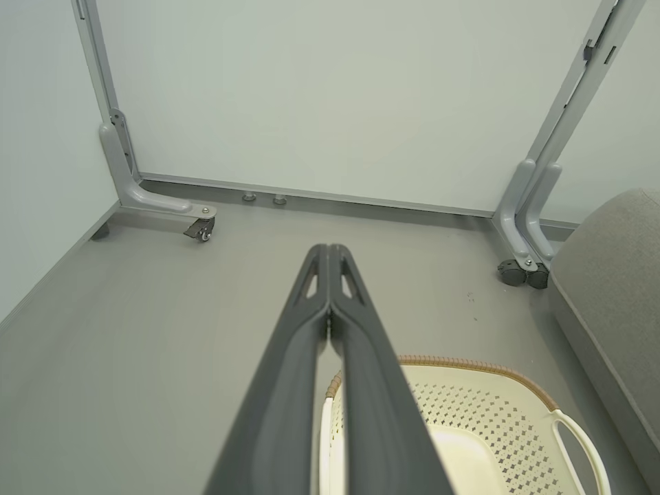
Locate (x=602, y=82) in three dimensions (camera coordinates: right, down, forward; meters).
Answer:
(0.573, -0.348, 0.697)

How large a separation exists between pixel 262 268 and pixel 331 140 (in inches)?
13.25

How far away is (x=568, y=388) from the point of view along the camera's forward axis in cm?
63.0

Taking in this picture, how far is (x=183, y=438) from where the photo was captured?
0.493 m

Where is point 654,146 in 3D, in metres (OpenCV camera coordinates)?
(0.769, -0.238, 0.787)

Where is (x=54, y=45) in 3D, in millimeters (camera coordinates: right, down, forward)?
(-431, -316, 488)

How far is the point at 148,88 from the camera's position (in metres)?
0.704

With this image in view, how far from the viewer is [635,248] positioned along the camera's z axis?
1.705 feet

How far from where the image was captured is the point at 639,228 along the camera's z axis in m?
0.525

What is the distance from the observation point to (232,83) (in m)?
0.702

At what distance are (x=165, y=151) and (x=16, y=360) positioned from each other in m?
0.516

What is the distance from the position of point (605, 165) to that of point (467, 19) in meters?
0.508

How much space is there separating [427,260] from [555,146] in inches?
15.65

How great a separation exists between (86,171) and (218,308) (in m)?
0.363

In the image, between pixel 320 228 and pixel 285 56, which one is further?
pixel 320 228

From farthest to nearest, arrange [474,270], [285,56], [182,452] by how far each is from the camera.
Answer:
[474,270], [285,56], [182,452]

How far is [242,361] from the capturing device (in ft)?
1.941

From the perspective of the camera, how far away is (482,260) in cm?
87.6

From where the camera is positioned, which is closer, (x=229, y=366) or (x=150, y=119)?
(x=229, y=366)

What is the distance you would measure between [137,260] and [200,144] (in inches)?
11.92

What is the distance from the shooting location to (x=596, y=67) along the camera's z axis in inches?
26.92

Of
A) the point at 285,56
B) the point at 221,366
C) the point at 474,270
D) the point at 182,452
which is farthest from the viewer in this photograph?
the point at 474,270
